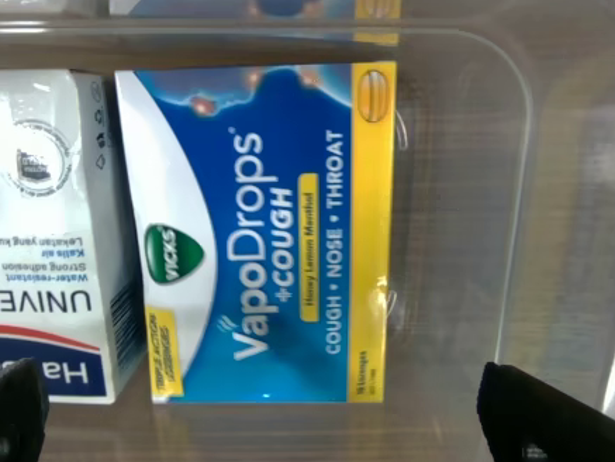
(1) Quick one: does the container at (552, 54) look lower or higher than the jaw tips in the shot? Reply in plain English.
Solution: The container at (552, 54) is higher in the shot.
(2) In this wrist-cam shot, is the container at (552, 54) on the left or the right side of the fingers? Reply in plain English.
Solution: Going by the photo, right.
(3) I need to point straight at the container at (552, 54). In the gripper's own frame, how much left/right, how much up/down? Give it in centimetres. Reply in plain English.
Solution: Move 9.4 cm right and 5.7 cm up.
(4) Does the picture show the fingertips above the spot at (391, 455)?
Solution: Yes.
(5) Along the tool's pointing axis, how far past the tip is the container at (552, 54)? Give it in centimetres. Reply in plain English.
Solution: Roughly 9.1 cm ahead of the tips.
